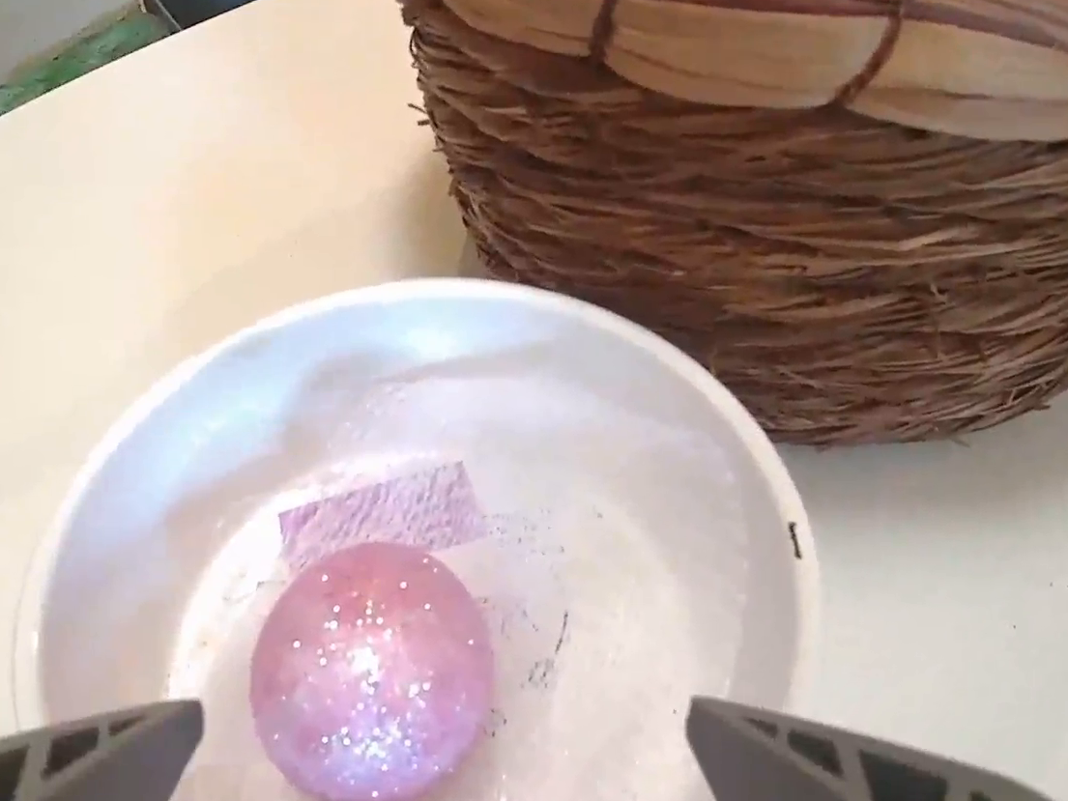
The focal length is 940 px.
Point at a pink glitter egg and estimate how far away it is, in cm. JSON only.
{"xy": [369, 658], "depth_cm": 14.8}
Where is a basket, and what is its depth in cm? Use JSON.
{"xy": [893, 179], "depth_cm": 15.4}
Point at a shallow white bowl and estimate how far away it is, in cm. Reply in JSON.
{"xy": [644, 571], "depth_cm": 19.5}
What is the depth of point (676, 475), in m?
0.186
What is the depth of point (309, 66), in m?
0.355
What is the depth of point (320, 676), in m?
0.148
